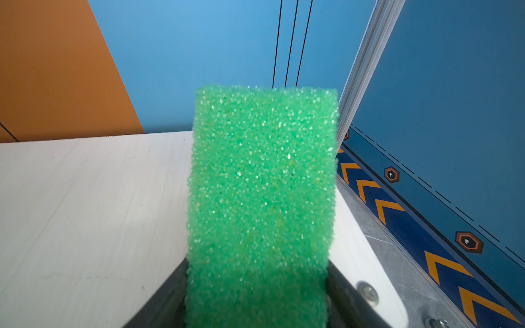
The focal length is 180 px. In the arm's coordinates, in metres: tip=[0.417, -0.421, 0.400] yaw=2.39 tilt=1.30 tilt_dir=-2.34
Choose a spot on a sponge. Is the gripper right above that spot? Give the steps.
Sponge: pixel (261, 181)
Spot straight below the gripper: (250, 287)
Gap right in the picture ~ -0.001 m
Gap up in the picture ~ 0.013 m
Picture right, in the arm's axes = (cos(yaw), sin(yaw)) = (cos(2.39), sin(2.39)) = (-0.731, 0.683)
Picture up, in the arm's axes = (-sin(yaw), cos(yaw)) = (-0.683, -0.731)
Move = gap right * picture right + gap up * picture up = -0.001 * (-0.731, 0.683) + 0.013 * (-0.683, -0.731) = (-0.008, -0.010) m
Goal = tip + move = (0.417, -0.421) + (-0.008, -0.010) = (0.409, -0.431) m
Distance to move = sqrt((-0.008)**2 + (-0.010)**2) = 0.013 m
Lined up (within 0.02 m)? 0.013 < 0.02, so yes
